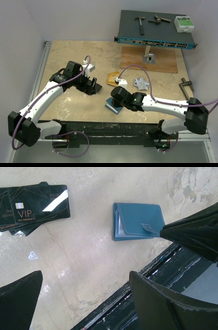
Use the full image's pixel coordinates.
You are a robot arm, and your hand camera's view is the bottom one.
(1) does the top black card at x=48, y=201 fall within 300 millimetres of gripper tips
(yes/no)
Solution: Yes.
